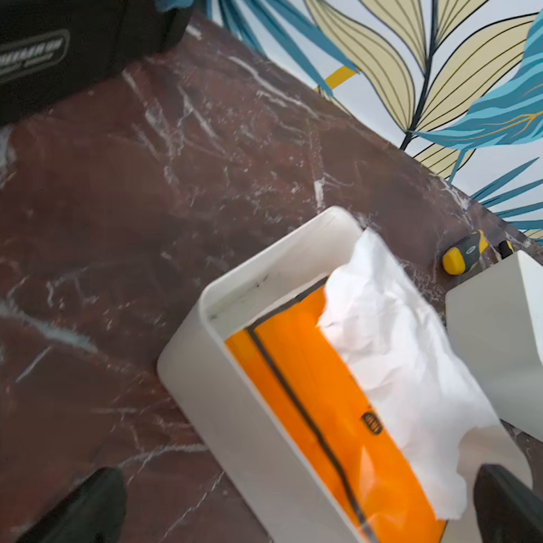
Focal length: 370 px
the tissue paper at (401,356) lateral offset relative to the gripper	6cm right.
fingertips → the screwdriver at (461,253)	43cm.
fingers to the tissue paper at (401,356) forward along the tool axis	11cm.
